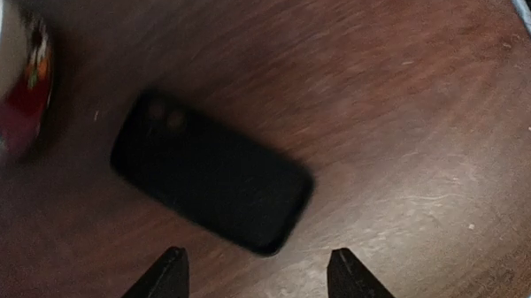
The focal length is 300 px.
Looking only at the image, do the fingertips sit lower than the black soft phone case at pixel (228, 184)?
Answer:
Yes.
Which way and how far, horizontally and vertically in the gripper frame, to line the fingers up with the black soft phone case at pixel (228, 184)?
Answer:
22 mm left, 52 mm down.
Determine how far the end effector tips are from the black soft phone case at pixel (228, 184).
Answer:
124 mm.
